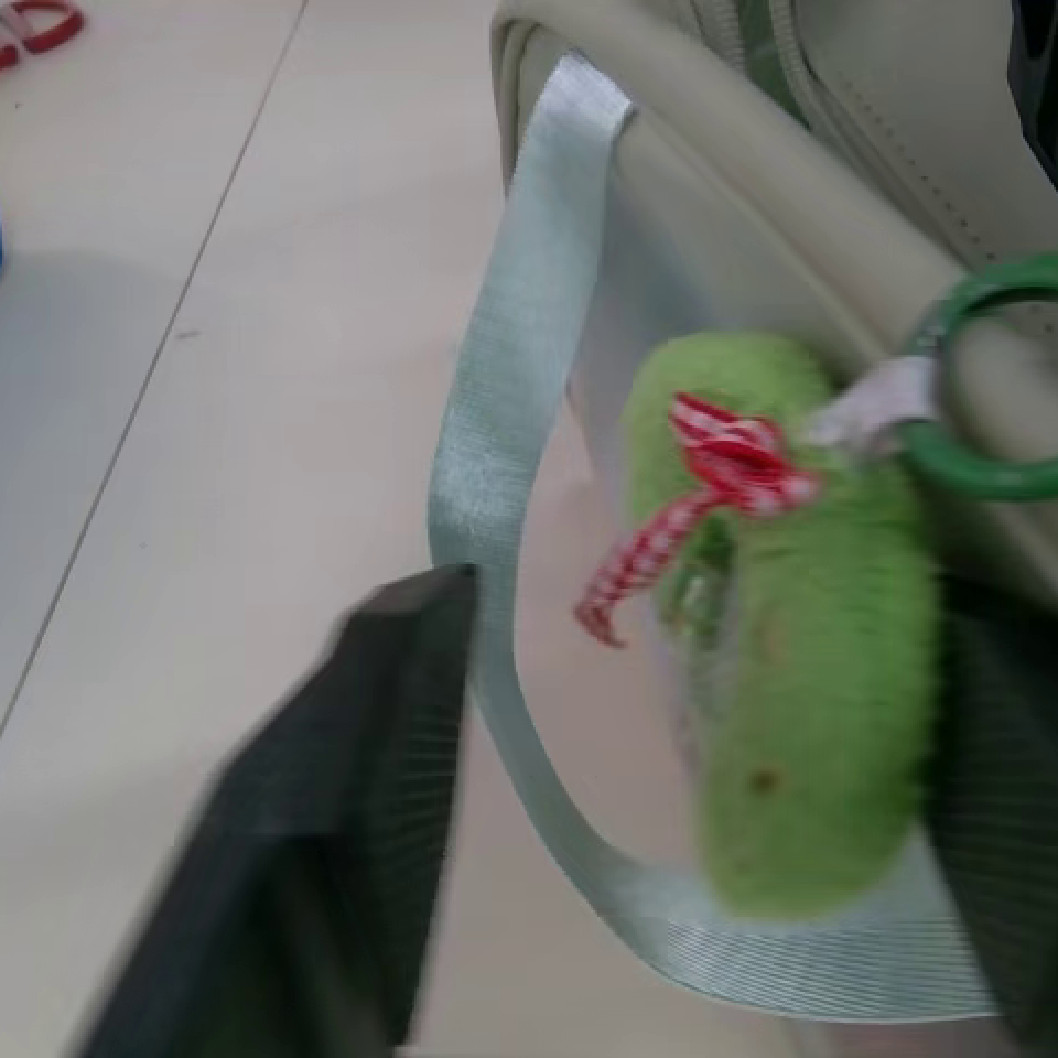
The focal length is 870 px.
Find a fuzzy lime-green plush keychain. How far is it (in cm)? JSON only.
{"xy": [821, 629], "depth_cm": 7.7}
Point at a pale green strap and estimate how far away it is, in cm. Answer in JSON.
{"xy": [477, 508], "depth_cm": 13.7}
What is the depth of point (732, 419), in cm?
8.3
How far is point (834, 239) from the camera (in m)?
0.078
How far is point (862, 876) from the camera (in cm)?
8.0
